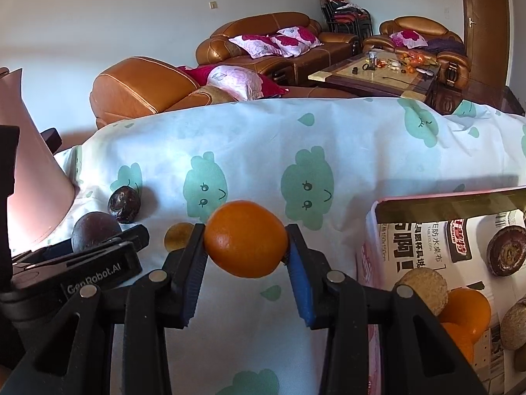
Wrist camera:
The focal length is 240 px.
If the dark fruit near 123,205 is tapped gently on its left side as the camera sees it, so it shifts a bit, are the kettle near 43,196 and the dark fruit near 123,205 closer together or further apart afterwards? further apart
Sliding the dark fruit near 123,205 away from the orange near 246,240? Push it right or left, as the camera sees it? left
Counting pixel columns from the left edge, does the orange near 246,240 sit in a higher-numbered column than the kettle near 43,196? yes
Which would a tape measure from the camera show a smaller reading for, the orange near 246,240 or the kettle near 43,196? the orange
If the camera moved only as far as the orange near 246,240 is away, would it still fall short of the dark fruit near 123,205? yes
